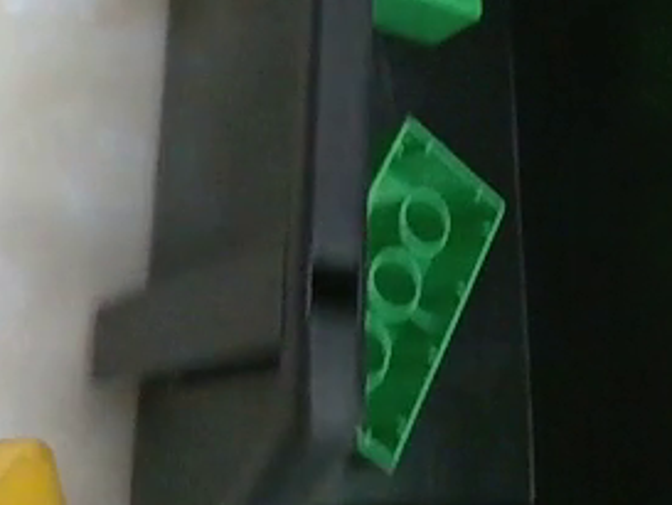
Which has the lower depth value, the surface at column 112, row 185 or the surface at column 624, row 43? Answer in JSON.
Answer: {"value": "surface at column 112, row 185"}
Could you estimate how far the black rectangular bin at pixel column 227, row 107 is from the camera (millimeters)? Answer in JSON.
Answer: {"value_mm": 170}
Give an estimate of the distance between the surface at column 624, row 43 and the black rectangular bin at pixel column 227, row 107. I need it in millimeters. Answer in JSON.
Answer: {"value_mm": 114}
